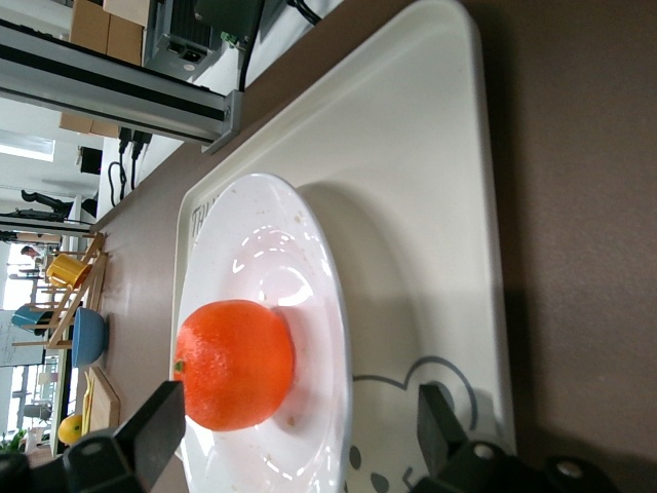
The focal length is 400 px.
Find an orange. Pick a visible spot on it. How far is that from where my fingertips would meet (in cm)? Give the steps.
Where the fingertips would meet: pixel (304, 392), depth ≈ 16.4 cm
Orange: pixel (233, 364), depth ≈ 20.4 cm
Forward = object depth − fingertip depth = 20.4 − 16.4 = 4.0 cm
Right of the fingertips ≈ -3.9 cm
Down from the fingertips ≈ 0.0 cm
Straight-line distance = √(forward² + right² + down²) = √(4.0² + (-3.9)² + 0.0²) = 5.6 cm
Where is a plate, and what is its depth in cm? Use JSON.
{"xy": [261, 251], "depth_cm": 26.0}
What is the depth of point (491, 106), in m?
0.156
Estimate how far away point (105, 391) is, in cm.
75.9
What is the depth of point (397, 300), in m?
0.183
